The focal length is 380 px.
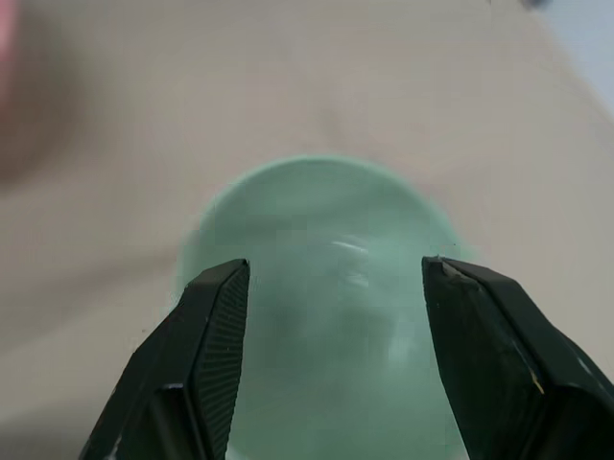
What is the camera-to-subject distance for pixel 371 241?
0.18 m

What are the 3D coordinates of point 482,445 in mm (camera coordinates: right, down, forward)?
(33, 40, 69)

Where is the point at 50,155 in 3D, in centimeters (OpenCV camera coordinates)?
(-11.4, -3.4, 17.0)

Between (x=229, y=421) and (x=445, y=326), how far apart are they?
51 millimetres

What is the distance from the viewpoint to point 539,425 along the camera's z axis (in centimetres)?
5.8

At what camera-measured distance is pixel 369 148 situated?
0.824 feet

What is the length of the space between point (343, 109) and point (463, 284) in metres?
0.20

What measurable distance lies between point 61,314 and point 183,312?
0.359ft

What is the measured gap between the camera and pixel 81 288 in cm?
15.4

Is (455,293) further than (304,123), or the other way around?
(304,123)

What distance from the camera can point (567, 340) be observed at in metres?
0.06

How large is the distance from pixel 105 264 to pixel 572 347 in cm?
16.2

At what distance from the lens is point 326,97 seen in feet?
0.84

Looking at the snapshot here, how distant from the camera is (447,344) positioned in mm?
85

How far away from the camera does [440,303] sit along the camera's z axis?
90 mm

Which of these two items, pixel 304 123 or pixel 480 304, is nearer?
pixel 480 304
